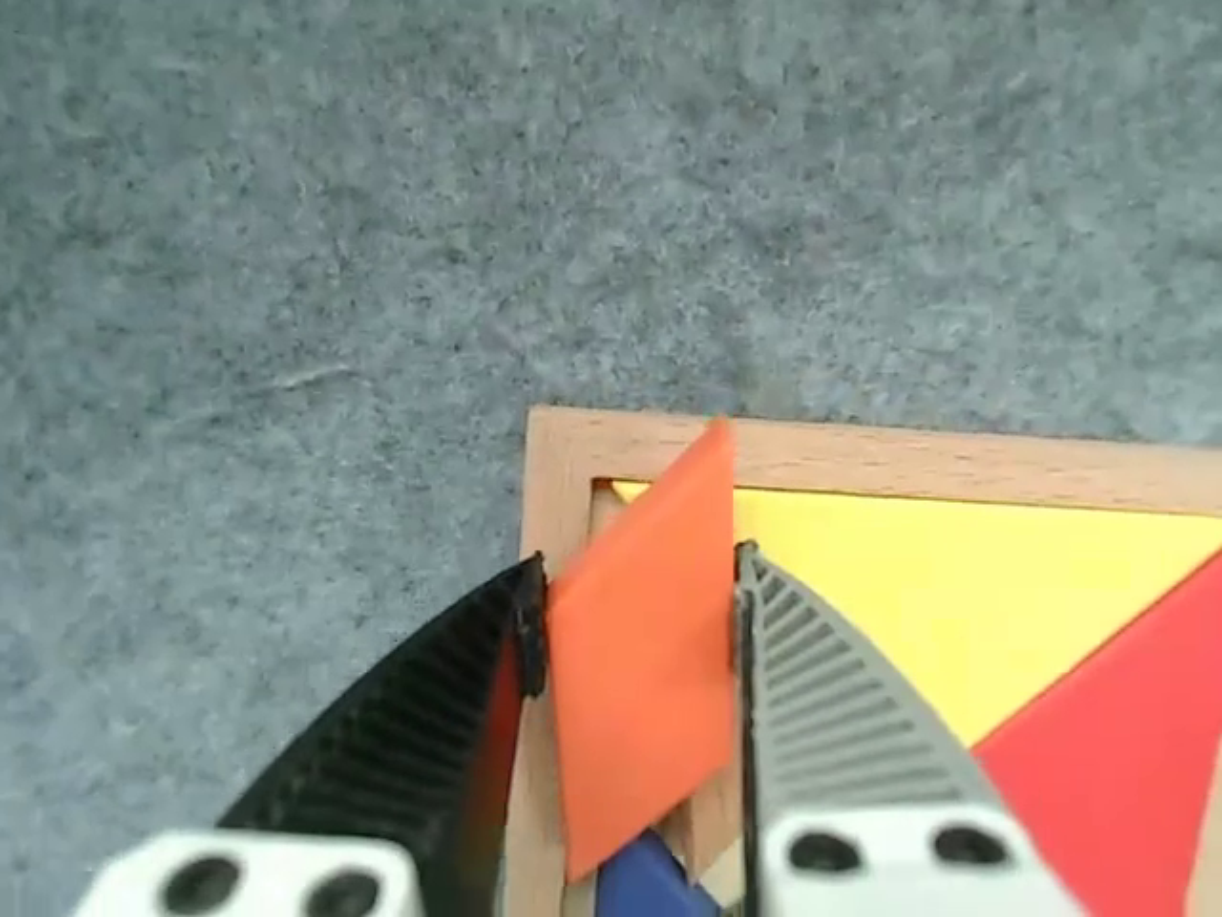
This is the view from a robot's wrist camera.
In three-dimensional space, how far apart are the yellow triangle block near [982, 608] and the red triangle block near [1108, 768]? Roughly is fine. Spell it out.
three centimetres
